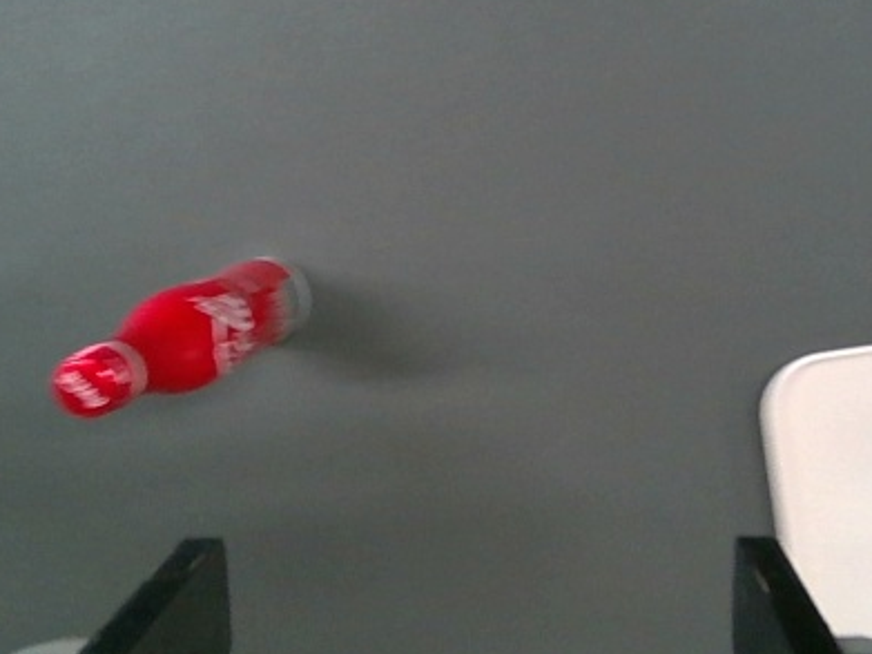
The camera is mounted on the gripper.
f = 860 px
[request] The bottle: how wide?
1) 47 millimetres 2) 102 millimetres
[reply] 1
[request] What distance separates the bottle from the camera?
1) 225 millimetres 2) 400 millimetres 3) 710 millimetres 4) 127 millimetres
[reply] 2
